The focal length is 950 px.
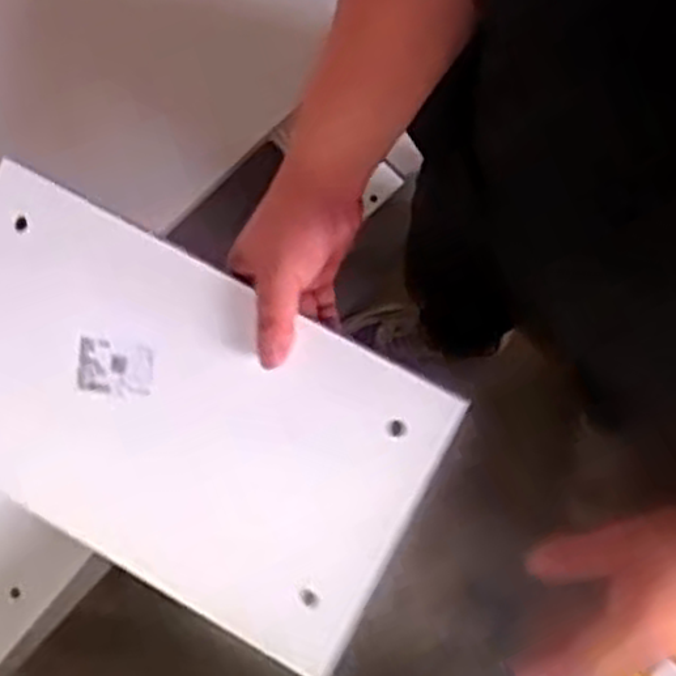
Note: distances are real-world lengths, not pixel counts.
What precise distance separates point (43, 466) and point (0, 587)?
382 mm

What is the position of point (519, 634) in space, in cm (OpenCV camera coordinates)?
(27.0, 44.0, 143.8)

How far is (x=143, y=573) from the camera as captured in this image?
0.699 meters

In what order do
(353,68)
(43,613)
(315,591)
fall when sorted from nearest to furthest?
1. (353,68)
2. (315,591)
3. (43,613)

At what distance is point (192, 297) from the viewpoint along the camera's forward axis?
663 millimetres

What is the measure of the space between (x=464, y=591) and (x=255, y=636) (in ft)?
2.787

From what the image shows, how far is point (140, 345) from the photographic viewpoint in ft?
2.200

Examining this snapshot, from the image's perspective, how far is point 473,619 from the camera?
1446 mm

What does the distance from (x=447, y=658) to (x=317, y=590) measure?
849 mm

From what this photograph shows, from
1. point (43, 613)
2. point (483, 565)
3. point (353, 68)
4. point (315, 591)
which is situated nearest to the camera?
point (353, 68)

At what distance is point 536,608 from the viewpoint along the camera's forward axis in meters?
1.451

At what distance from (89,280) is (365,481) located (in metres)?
0.239

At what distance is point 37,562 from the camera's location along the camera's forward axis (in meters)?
1.029

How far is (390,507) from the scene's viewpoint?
25.20 inches

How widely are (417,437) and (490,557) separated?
904mm

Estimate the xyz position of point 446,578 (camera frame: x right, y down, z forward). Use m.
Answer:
(0.165, 0.363, 1.462)

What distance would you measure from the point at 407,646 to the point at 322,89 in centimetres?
105.2

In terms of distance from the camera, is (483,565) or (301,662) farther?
(483,565)

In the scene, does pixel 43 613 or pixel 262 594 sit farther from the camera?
pixel 43 613

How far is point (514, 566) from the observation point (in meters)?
1.466

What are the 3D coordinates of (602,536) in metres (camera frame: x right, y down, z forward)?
(0.163, 0.122, 0.593)

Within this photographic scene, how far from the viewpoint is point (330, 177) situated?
617 mm

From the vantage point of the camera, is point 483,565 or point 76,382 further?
point 483,565
